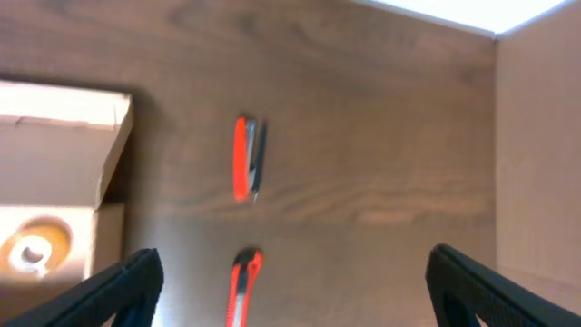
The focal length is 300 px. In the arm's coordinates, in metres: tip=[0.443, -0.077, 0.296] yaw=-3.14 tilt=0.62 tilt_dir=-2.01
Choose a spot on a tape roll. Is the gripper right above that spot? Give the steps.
Tape roll: at (34, 250)
Going straight down, the gripper lands at: (221, 215)
Offset right in the image: about -0.203 m
Offset up in the image: about -0.037 m
Image right, in the arm's axes = (cos(yaw), sin(yaw)) = (cos(-3.14), sin(-3.14)) = (-1.000, -0.002)
Image up, in the arm's axes = (-sin(yaw), cos(yaw)) = (0.002, -1.000)
Move = offset right * image right + offset up * image up = -0.203 * (-1.000, -0.002) + (-0.037) * (0.002, -1.000) = (0.203, 0.037) m
Target = tip + move = (0.443, -0.077) + (0.203, 0.037) = (0.646, -0.040) m
Distance to move = sqrt(0.203^2 + 0.037^2) = 0.206 m
Lined up (within 0.02 m)? 0.206 >= 0.02, so no
